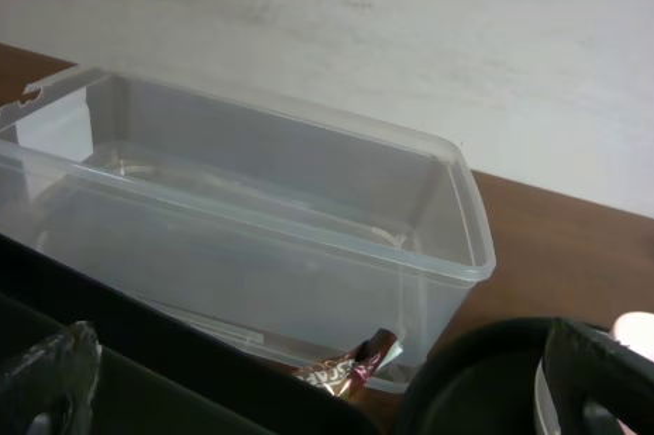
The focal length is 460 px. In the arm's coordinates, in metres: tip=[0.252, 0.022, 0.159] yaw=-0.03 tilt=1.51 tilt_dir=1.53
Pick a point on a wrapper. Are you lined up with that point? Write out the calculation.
Wrapper: pixel (347, 365)
Going straight down, the gripper lands: below the picture
Offset right in the picture ≈ 0.046 m
Offset up in the picture ≈ 0.109 m
Picture right, in the arm's axes = (cos(yaw), sin(yaw)) = (cos(-0.03), sin(-0.03)) = (1.000, -0.030)
Picture up, in the arm's axes = (-sin(yaw), cos(yaw)) = (0.030, 1.000)
Move = offset right · picture right + offset up · picture up = 0.046 · (1.000, -0.030) + 0.109 · (0.030, 1.000) = (0.049, 0.108) m
New position = tip + move = (0.252, 0.022) + (0.049, 0.108) = (0.301, 0.130) m
Length of the move = √(0.049² + 0.108²) = 0.119 m
Lined up (within 0.02 m)? 0.119 ≥ 0.02, so no
